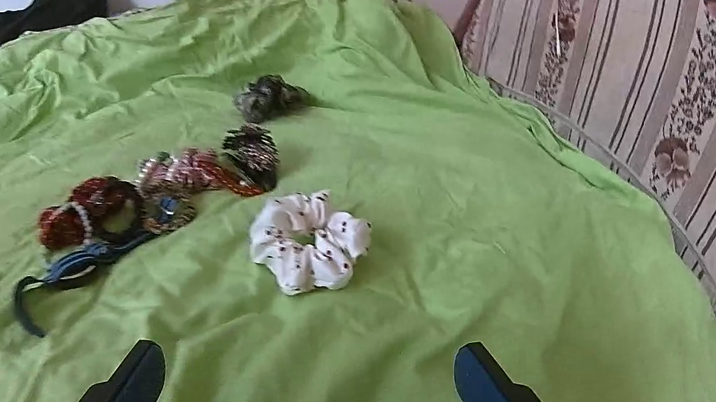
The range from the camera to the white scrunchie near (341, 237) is 0.26 m.
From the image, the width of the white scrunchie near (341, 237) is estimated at 0.08 m.
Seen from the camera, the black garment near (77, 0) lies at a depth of 0.62 m.
